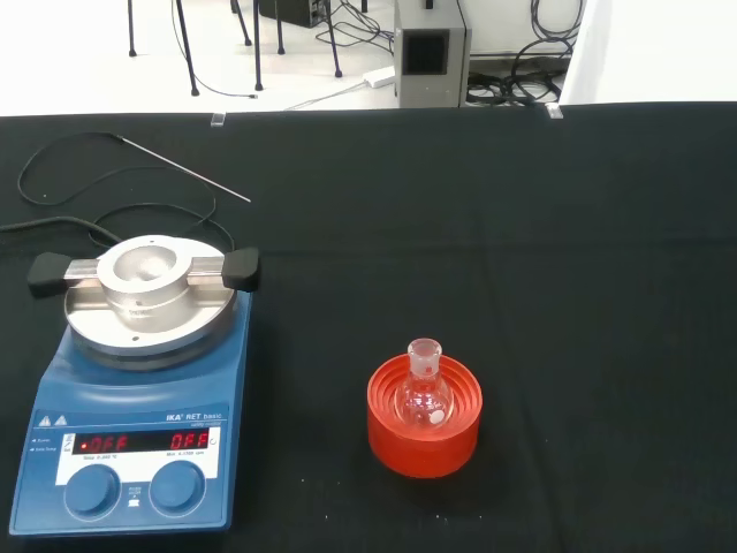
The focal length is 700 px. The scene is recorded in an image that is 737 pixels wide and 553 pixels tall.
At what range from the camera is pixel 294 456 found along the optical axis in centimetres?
58.8

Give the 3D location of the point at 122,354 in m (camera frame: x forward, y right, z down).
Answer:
(0.566, -0.199, 0.061)

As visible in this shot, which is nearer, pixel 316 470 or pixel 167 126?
pixel 316 470

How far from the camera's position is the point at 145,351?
22.30 inches

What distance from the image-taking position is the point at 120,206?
862mm

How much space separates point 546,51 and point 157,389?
2624 mm

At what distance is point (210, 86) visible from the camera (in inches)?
106.56

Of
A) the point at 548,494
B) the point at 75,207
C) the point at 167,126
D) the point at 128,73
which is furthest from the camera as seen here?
the point at 128,73

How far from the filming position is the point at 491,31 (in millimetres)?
2793

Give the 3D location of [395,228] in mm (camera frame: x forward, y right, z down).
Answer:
(834, 28, -58)

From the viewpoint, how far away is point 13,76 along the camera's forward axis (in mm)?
2738

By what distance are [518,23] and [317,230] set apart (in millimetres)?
2254

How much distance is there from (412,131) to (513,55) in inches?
79.46

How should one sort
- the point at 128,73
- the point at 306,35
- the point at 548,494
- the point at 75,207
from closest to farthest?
the point at 548,494, the point at 75,207, the point at 128,73, the point at 306,35

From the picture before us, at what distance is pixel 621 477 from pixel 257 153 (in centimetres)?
62.3

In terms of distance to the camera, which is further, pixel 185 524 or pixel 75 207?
pixel 75 207

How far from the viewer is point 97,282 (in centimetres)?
58.8

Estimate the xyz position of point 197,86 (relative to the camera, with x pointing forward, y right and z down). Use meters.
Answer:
(2.704, -0.665, -0.730)

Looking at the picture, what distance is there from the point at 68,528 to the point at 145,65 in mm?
2630

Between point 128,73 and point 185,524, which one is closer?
point 185,524

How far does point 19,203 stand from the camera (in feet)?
2.844

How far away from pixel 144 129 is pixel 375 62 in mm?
2048

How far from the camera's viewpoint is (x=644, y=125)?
103.3 centimetres
